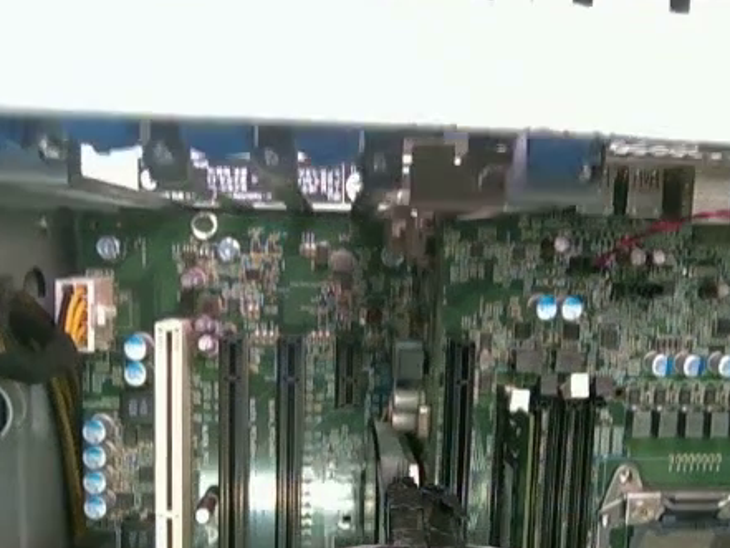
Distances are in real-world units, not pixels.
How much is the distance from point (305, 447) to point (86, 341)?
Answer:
Roughly 8.4 cm.
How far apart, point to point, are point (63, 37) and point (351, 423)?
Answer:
Roughly 18.0 cm.
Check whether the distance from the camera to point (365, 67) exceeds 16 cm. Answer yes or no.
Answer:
No.
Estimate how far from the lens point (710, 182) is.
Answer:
Roughly 21.2 cm.
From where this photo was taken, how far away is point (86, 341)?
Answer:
Roughly 21.1 cm.
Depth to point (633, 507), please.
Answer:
Roughly 24.0 cm.
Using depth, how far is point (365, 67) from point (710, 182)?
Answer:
Roughly 17.1 cm.
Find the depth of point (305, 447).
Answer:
Roughly 23.8 cm.
